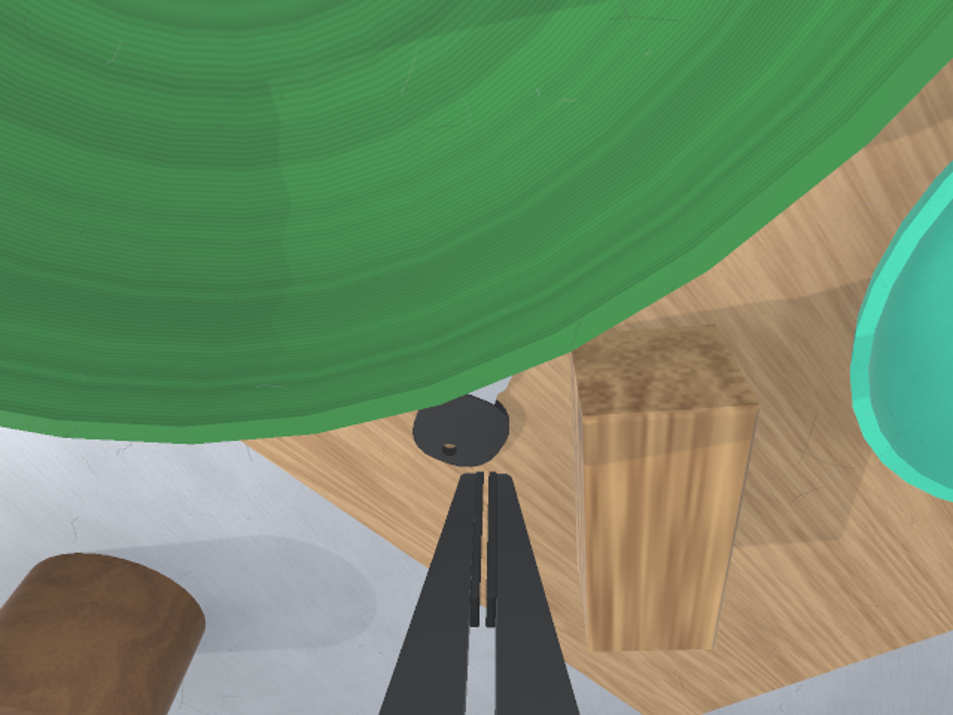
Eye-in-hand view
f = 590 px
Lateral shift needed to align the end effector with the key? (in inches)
left: 0.2 inches
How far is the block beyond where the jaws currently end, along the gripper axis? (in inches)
about 0.2 inches
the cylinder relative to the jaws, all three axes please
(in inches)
left: 4.3 inches, down: 2.9 inches, forward: 0.9 inches
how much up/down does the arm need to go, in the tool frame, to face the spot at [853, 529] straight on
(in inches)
down: 1.7 inches
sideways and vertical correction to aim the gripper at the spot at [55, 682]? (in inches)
left: 4.4 inches, down: 2.9 inches
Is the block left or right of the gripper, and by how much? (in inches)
right: 1.3 inches
